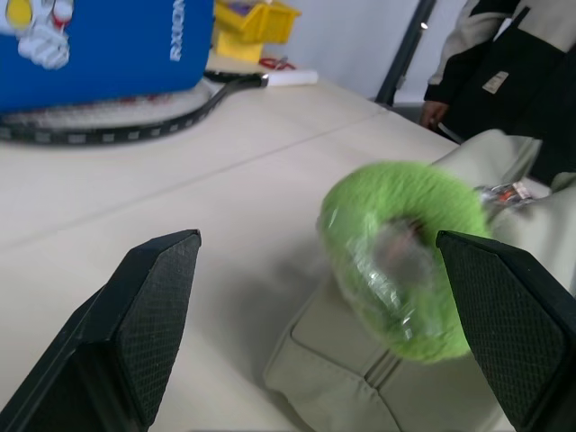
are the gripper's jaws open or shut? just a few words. they're open
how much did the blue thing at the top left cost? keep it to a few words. can't tell from the photo
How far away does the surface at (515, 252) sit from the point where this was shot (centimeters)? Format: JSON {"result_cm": 7.7}
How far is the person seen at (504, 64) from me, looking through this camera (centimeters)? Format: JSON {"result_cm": 79.9}
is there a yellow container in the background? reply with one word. yes
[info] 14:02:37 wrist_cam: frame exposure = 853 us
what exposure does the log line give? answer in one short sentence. the log gives an exposure of 853 us.
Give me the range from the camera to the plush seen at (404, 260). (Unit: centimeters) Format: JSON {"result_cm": 11.4}
